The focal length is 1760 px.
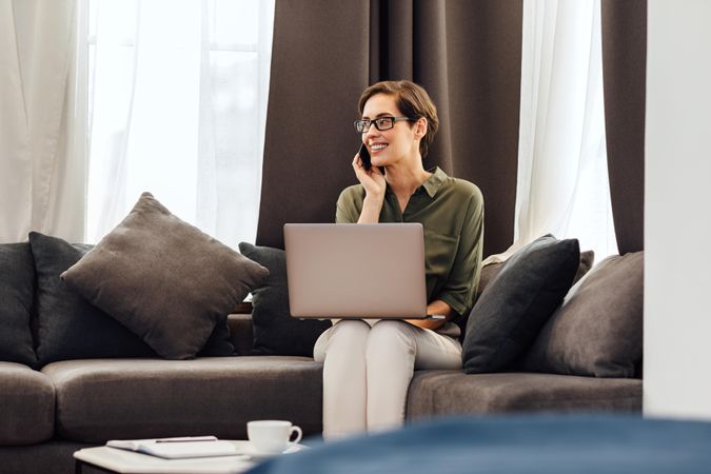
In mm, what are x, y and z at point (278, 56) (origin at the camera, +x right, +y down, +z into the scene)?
(-308, -724, 7042)

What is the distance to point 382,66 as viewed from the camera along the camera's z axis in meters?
7.35

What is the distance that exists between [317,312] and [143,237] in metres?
1.32

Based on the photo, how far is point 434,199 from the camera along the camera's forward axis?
20.1 ft

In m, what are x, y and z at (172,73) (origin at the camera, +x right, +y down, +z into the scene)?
(-0.73, -0.65, 6.95)

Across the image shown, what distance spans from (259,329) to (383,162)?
76 centimetres

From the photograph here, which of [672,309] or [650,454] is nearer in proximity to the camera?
[650,454]

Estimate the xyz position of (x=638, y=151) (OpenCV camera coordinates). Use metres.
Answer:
(0.90, -0.27, 5.61)

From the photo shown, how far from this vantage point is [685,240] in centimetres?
393

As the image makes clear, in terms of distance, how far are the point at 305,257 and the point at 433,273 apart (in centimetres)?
92

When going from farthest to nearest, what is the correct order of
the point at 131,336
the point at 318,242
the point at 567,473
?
the point at 131,336
the point at 318,242
the point at 567,473

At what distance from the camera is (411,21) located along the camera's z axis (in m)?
7.19

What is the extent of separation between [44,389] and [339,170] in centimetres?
239

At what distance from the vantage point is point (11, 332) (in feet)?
19.1

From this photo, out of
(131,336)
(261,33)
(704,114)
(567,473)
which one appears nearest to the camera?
(567,473)

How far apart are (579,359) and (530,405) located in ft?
1.47

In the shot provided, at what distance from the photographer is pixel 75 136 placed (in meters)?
6.76

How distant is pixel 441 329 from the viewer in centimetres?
577

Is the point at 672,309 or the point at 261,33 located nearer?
the point at 672,309

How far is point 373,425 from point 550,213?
1.98 m

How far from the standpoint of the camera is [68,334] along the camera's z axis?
5.95m

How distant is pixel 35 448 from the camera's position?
495 centimetres
